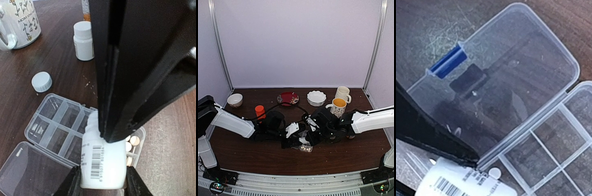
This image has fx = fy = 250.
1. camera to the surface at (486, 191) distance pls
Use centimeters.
Approximately 10.3 centimetres.
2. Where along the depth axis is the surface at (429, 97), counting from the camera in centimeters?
Approximately 18.7 centimetres.
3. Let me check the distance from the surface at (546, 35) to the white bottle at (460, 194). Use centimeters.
Approximately 12.5 centimetres.
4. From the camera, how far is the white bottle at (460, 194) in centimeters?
Approximately 10.1 centimetres.
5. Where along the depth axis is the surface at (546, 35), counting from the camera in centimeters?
Approximately 17.7 centimetres.
